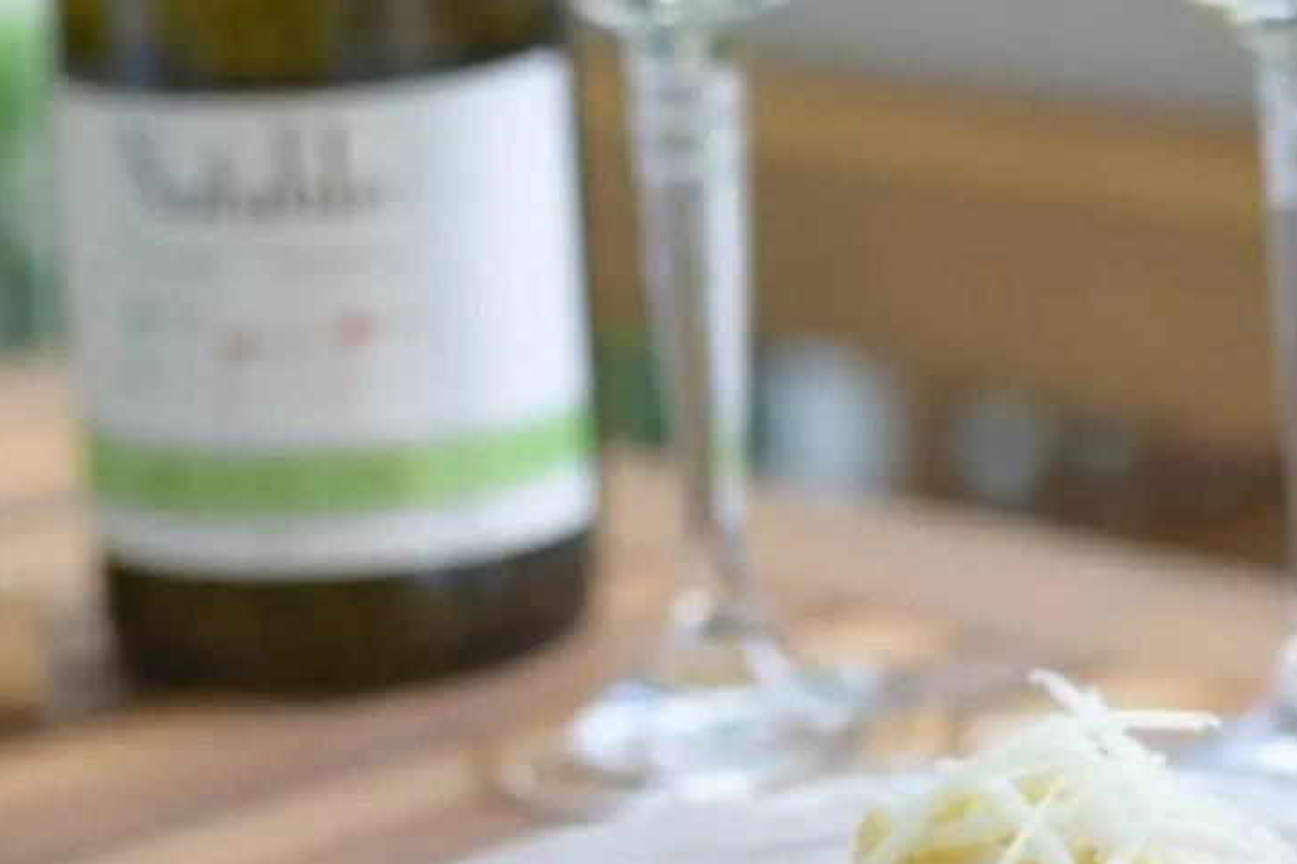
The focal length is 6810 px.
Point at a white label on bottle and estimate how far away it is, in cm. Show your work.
Pixel: (332, 323)
Opposite edges: (73, 318), (585, 327)
Apparent size = sqrt((585 - 73)**2 + (327 - 318)**2) = 512 px
True size ~ 7.9 cm
Depth = focal length * true size / apparent size = 6810 * 7.9 / 512 = 105.1 cm
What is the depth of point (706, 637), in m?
1.064
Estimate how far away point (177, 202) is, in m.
1.048
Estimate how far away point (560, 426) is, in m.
1.076
